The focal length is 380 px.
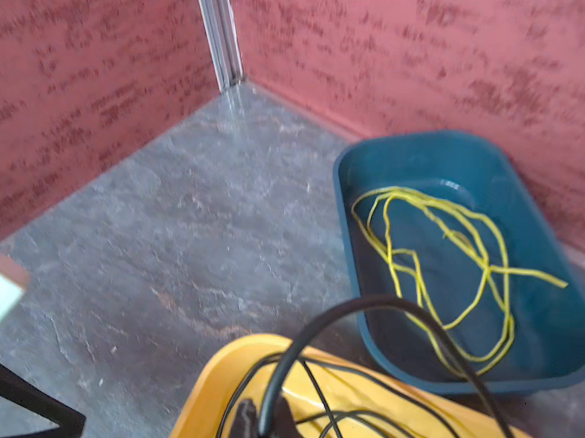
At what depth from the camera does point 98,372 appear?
351 millimetres

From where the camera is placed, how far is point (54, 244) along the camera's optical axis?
44.8 centimetres

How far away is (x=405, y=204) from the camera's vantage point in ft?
1.39

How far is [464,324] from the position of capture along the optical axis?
34.9cm

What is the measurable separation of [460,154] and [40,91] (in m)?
0.52

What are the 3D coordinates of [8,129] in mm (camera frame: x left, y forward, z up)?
(370, 457, 109)

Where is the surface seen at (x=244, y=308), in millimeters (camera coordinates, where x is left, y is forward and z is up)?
(50, 381, -83)

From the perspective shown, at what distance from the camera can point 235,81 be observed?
659mm

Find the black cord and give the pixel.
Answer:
(383, 301)

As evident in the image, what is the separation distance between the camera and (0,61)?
1.365 ft

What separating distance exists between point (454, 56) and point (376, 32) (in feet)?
0.30

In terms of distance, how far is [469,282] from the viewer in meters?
0.37

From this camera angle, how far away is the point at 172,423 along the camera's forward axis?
32.2 centimetres

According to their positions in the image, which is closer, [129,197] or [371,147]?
[371,147]

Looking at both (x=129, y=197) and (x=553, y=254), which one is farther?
(x=129, y=197)

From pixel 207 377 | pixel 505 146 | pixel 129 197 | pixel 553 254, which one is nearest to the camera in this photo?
pixel 207 377

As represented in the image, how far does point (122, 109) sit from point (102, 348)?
0.35 meters

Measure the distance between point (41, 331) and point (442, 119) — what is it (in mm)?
482
